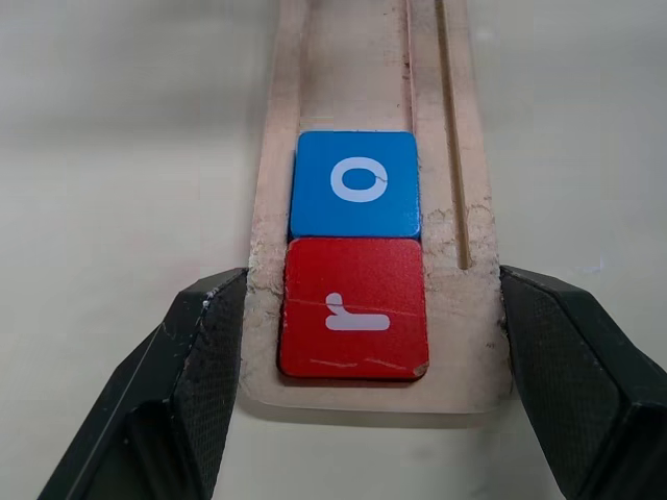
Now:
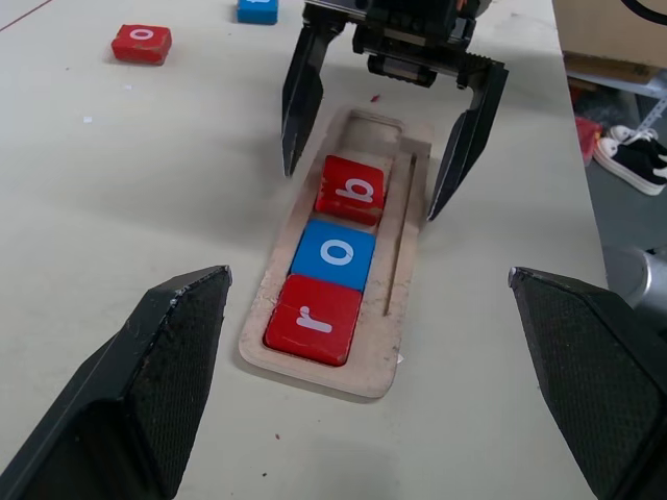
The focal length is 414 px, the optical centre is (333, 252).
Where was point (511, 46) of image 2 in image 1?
out of view
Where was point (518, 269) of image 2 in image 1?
on the gripper
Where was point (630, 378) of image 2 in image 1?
on the gripper
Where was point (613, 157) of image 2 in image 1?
out of view
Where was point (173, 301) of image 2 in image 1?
on the gripper
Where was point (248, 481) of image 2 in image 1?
out of view
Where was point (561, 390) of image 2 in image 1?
on the gripper
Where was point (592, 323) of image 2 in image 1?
on the gripper
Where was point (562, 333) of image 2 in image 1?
on the gripper
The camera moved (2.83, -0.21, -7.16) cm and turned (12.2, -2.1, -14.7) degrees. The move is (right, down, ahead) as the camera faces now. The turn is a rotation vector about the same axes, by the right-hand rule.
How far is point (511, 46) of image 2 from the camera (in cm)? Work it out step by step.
Same point in image 1: out of view, so can't triangulate
Depth ≈ 30.8 cm
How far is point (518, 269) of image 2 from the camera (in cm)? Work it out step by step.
Same point in image 1: it moves with the camera, so can't triangulate
Depth ≈ 10.2 cm
